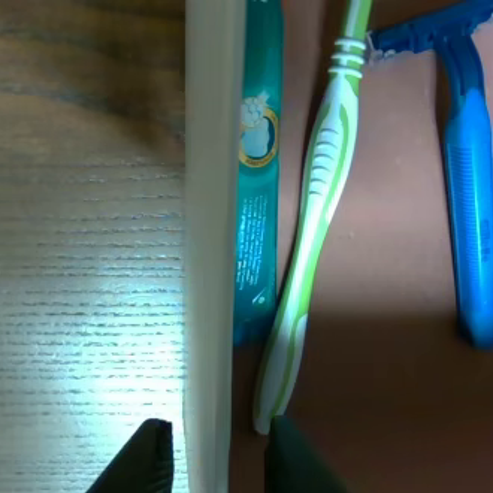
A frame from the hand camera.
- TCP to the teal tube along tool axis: 7.4 centimetres
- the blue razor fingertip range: 13.0 centimetres
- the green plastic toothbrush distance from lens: 14.4 centimetres
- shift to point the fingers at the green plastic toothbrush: right by 4.0 centimetres, up by 5.0 centimetres
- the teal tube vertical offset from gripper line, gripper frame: up by 5.3 centimetres
